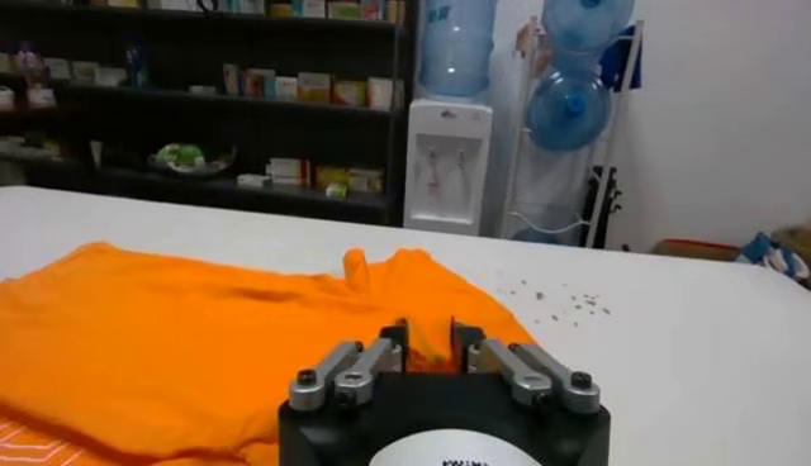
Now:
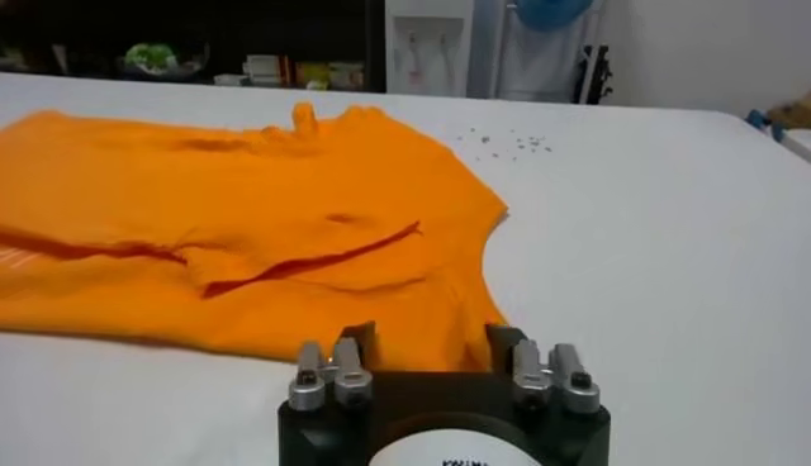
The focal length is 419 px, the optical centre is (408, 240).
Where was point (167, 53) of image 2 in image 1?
[197, 154]
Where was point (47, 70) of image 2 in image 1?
[82, 167]
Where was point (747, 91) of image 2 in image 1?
[750, 213]
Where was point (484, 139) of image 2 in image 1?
[534, 295]
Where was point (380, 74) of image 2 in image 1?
[400, 184]
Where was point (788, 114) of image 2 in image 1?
[794, 238]
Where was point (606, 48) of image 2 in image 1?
[615, 169]
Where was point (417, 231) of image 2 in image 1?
hidden
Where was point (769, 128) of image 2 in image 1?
[779, 252]
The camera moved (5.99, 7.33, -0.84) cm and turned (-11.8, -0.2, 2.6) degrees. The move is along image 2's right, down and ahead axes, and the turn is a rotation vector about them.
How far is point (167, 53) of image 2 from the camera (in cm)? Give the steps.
Match in image 1: (197, 154)
Lens distortion: small
With the camera's turn undone = (197, 154) rotated by (11.8, 0.2, -2.6) degrees = (179, 70)
Parallax in y = 70 − 53 = 17 px
Pixels from centre = 70 − 240 = -170 px
Depth = (focal length × move down − pixels from centre × move ahead) / parallax = (419 × 7.33 − (-170) × (-0.84)) / 17 = (3071.27 − 142.8) / 17 = 2928.47 / 17 = 172.3 cm
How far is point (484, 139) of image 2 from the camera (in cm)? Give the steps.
Match in image 1: (534, 295)
Lens distortion: small
With the camera's turn undone = (534, 295) rotated by (11.8, 0.2, -2.6) degrees = (535, 203)
Parallax in y = 203 − 139 = 64 px
Pixels from centre = 203 − 240 = -37 px
Depth = (focal length × move down − pixels from centre × move ahead) / parallax = (419 × 7.33 − (-37) × (-0.84)) / 64 = (3071.27 − 31.08) / 64 = 3040.19 / 64 = 47.5 cm
